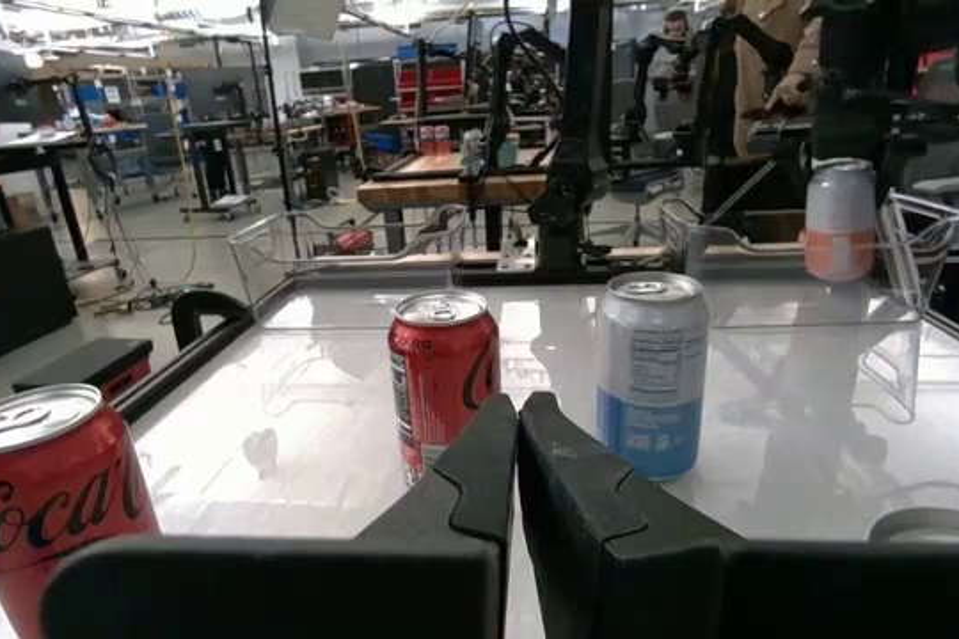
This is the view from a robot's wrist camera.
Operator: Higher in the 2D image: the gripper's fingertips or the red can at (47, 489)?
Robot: The gripper's fingertips are higher in the 2D image.
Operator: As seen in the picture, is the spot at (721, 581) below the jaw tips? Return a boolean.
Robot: True.
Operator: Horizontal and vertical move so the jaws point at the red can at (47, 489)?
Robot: The planar move that aligns the end effector with the red can at (47, 489) is 7.0 in to the left and 3.3 in down.
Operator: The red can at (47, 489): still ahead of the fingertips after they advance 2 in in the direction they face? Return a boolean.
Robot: True
